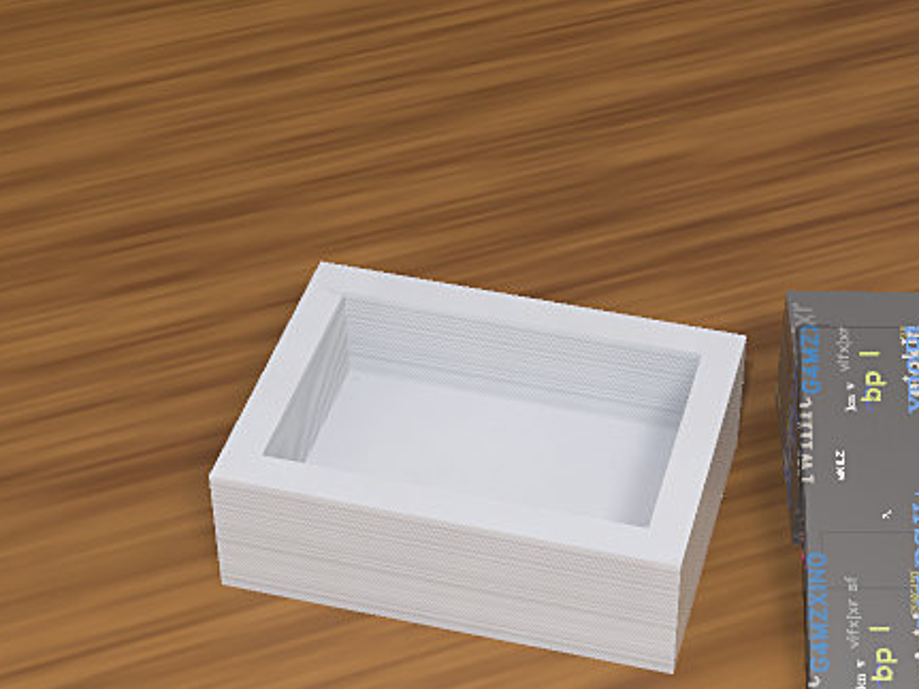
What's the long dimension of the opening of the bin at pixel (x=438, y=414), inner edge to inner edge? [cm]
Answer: 8
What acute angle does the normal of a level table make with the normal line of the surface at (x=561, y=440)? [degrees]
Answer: 0
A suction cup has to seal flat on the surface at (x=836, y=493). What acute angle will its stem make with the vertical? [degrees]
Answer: 33
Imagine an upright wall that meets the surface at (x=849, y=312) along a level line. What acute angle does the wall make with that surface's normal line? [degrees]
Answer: 0
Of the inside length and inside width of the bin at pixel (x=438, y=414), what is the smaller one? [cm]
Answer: 5
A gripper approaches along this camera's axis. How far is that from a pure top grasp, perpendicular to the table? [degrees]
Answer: 48
